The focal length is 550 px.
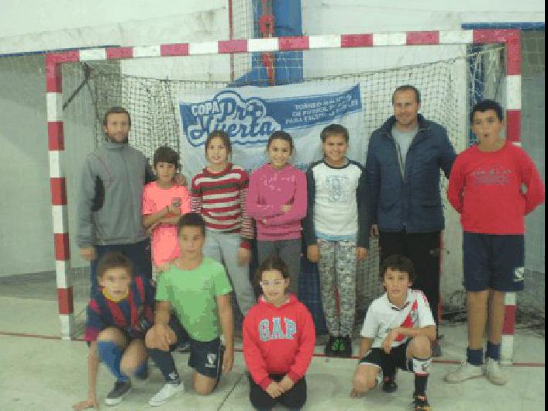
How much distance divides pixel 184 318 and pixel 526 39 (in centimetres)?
394

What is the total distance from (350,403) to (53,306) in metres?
3.12

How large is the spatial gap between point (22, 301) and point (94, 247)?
1886 millimetres

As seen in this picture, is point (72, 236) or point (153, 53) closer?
point (153, 53)

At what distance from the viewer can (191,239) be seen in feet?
10.3

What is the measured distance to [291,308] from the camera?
3.03m

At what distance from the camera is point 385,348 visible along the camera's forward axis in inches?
118

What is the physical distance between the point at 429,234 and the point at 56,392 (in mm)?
2489

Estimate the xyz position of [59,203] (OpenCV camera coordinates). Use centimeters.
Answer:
(-158, -1, 407)

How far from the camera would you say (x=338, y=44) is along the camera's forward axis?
11.9ft

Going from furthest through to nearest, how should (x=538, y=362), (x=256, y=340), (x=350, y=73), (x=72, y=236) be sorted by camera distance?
(x=72, y=236) → (x=350, y=73) → (x=538, y=362) → (x=256, y=340)

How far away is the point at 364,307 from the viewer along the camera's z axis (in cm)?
450

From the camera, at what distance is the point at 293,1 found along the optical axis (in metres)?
4.57

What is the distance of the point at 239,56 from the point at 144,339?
2.73 m

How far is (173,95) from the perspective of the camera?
15.8ft

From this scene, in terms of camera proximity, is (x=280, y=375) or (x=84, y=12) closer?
(x=280, y=375)

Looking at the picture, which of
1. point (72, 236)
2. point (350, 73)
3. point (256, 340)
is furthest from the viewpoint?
point (72, 236)

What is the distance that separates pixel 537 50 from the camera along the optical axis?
505cm

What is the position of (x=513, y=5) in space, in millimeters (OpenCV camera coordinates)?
(1987, -1662, 4605)

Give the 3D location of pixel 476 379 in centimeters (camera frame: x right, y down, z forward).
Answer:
(121, 104, 331)

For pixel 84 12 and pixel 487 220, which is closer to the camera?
pixel 487 220

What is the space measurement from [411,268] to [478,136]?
91cm

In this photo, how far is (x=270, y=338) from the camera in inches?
117
